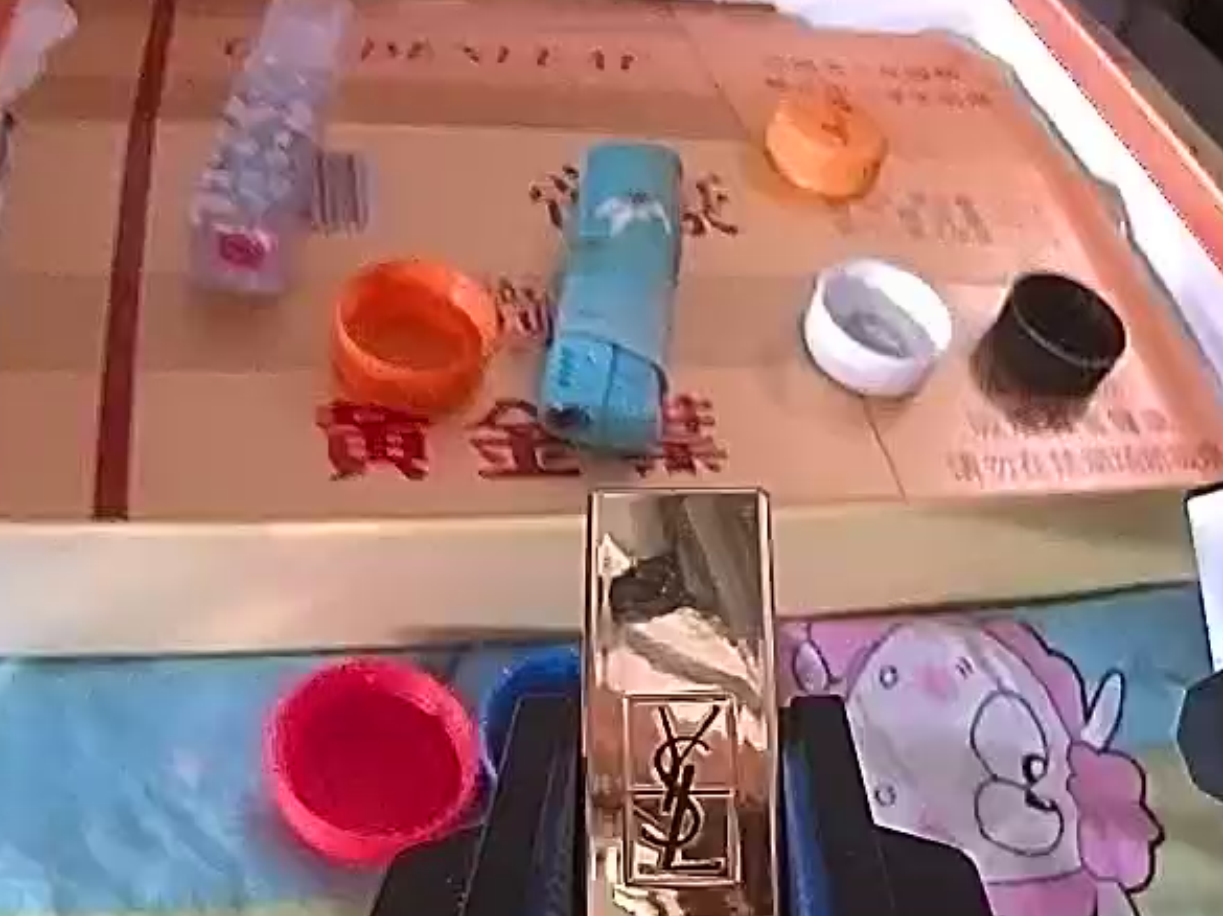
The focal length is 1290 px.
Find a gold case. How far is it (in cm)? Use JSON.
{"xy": [678, 764], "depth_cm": 10.7}
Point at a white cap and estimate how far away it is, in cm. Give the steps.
Location: (877, 329)
Endpoints: (810, 297), (939, 361)
Span in the image = √((939 − 810)² + (361 − 297)²) = 144 px
True span ≈ 3.2 cm
Depth = focal length × true span ÷ span in the image = 1290 × 3.2 ÷ 144 = 28.7 cm
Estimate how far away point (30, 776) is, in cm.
16.5
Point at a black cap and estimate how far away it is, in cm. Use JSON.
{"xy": [1052, 339], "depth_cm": 29.5}
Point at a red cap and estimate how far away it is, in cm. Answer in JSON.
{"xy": [373, 760], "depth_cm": 18.1}
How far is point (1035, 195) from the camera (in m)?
0.342
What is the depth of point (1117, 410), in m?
0.288
